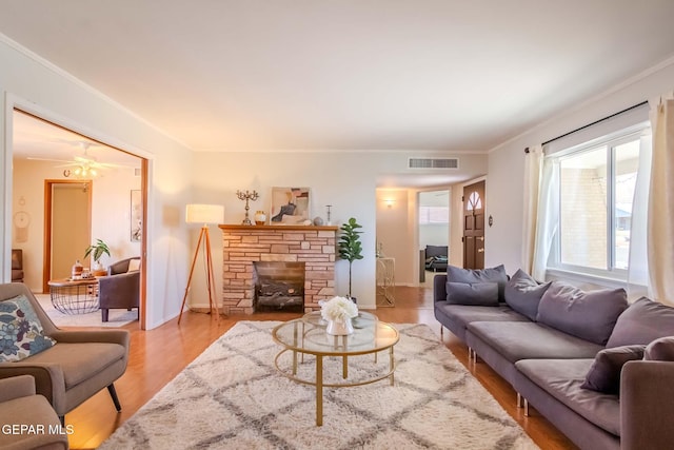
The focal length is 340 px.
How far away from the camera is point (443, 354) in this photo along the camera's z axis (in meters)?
3.28

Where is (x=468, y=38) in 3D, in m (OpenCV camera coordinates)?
(0.86, -1.22, 2.20)

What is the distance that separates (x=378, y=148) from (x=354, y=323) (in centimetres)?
300

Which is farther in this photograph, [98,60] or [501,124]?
[501,124]

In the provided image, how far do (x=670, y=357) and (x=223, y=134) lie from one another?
180 inches

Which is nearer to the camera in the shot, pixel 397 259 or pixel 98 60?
pixel 98 60

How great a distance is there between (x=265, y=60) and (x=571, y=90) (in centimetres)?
267

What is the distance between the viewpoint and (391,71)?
8.71 ft

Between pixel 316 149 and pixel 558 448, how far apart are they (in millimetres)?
4404

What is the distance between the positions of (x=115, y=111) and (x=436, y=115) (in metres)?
3.36

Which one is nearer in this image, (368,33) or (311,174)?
(368,33)

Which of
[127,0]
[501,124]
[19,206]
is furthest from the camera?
[19,206]

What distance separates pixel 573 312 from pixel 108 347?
133 inches

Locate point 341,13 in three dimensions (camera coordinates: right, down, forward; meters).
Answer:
(0.03, -1.23, 1.95)

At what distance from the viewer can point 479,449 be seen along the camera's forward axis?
1.86 meters

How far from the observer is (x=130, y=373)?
2.88 meters

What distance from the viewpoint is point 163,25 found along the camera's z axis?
208cm

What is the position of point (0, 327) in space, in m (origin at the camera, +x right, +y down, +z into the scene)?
(-1.91, 0.58, 1.90)

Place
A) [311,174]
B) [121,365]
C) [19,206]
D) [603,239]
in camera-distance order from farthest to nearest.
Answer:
1. [19,206]
2. [311,174]
3. [603,239]
4. [121,365]

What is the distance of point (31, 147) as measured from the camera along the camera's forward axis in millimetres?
4957

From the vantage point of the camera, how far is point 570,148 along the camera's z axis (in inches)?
139

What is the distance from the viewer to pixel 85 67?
267cm

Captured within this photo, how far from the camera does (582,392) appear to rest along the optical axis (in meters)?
1.73
